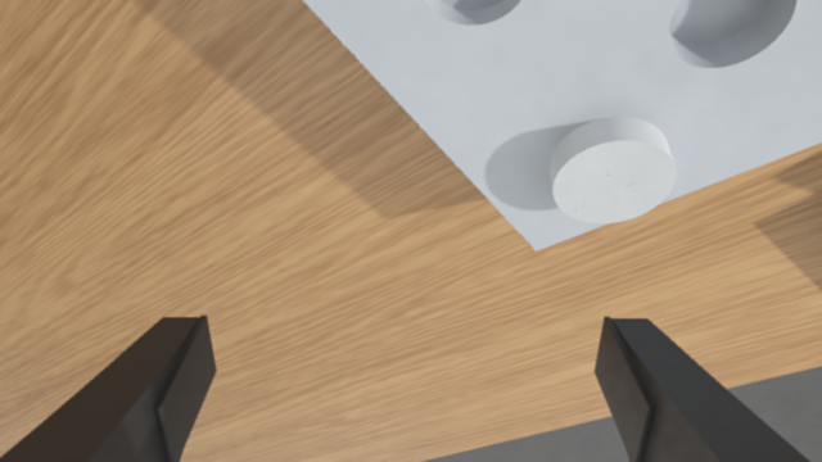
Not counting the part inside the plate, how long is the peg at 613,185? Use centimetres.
Roughly 1.3 cm.
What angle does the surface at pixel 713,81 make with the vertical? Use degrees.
Roughly 90 deg.
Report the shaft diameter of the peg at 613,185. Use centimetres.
Roughly 4.4 cm.
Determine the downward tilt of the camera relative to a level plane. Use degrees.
Roughly 40 deg.
